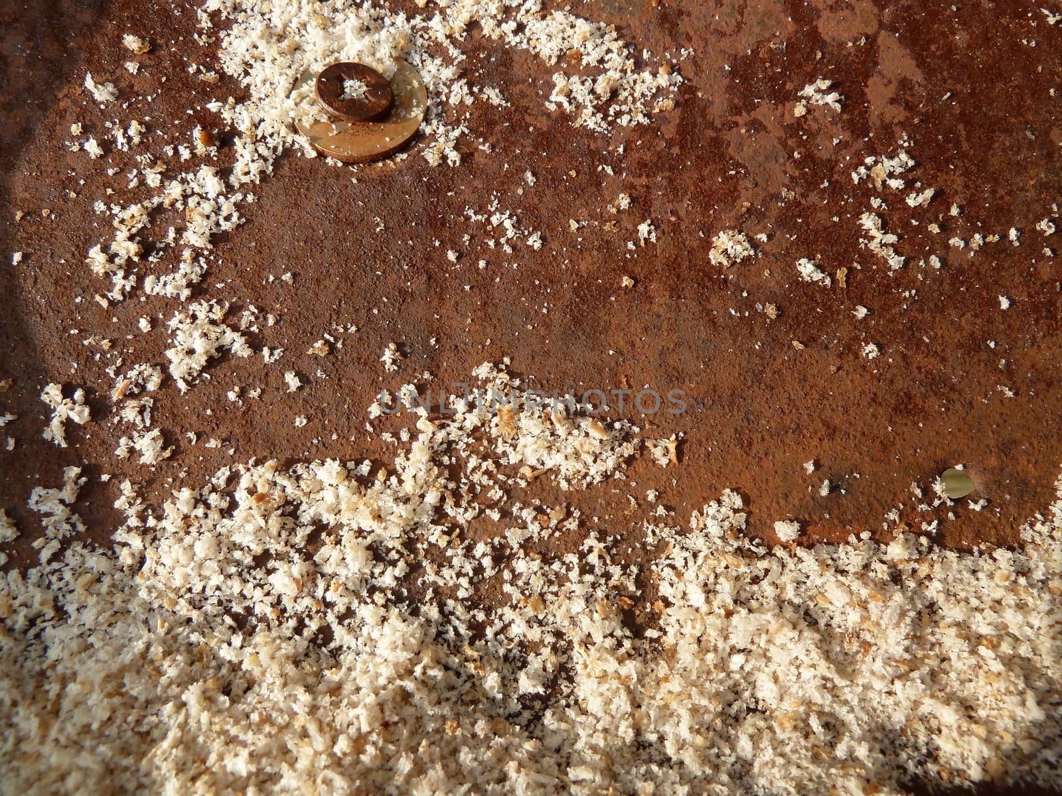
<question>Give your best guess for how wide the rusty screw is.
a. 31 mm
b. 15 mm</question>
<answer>b</answer>
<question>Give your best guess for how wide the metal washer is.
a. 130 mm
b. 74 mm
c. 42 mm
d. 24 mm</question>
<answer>d</answer>
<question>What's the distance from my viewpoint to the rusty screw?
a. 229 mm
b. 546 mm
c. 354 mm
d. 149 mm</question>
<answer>d</answer>
